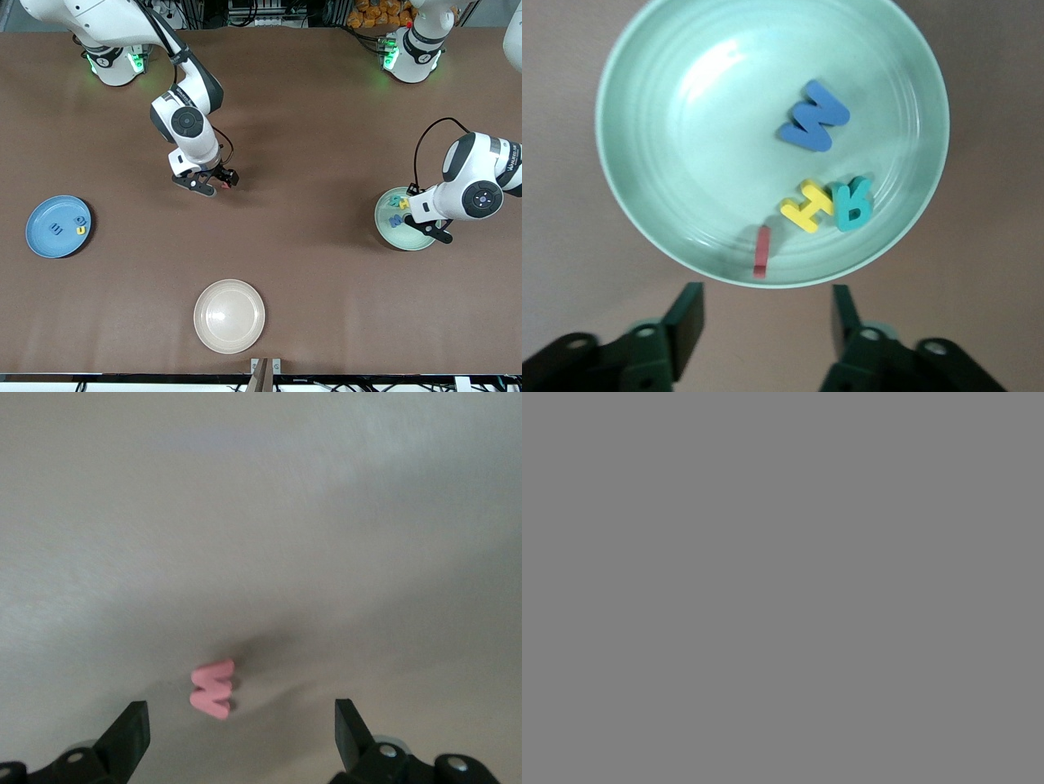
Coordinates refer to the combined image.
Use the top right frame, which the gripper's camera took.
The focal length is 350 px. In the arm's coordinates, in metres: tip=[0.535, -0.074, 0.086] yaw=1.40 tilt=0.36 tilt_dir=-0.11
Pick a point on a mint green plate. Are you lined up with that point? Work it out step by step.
Mint green plate: pixel (651, 68)
Going straight down, the gripper lands at: (771, 213)
Offset right in the image ≈ -0.062 m
Offset up in the image ≈ 0.100 m
Image right, in the arm's axes = (cos(yaw), sin(yaw)) = (cos(1.40), sin(1.40)) = (0.170, 0.985)
Image up, in the arm's axes = (-sin(yaw), cos(yaw)) = (-0.985, 0.170)
Move = offset right × image right + offset up × image up = -0.062 × (0.170, 0.985) + 0.100 × (-0.985, 0.170) = (-0.109, -0.044) m
Target = tip + move = (0.535, -0.074) + (-0.109, -0.044) = (0.426, -0.118) m
Distance to move = √((-0.109)² + (-0.044)²) = 0.118 m
Lined up (within 0.02 m)? 0.118 ≥ 0.02, so no
